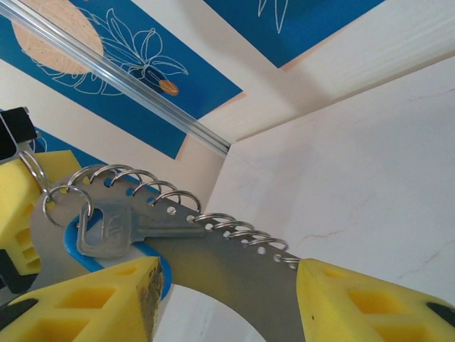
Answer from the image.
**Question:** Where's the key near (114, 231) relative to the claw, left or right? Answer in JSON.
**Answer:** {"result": "left"}

